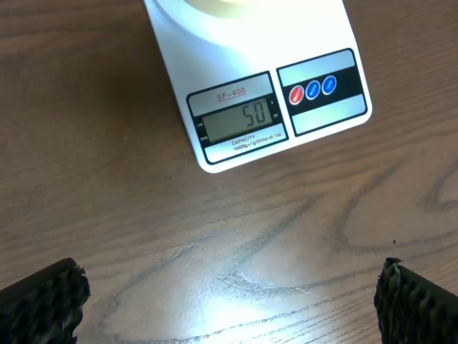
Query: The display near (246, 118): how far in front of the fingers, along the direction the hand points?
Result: 16.2cm
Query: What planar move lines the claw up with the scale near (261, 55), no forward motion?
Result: 2.1cm right, 4.8cm up
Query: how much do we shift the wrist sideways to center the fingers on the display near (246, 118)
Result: 1.0cm right
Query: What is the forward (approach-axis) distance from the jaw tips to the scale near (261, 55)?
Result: 18.1cm
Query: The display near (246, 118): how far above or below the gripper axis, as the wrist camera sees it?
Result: 0.5cm up
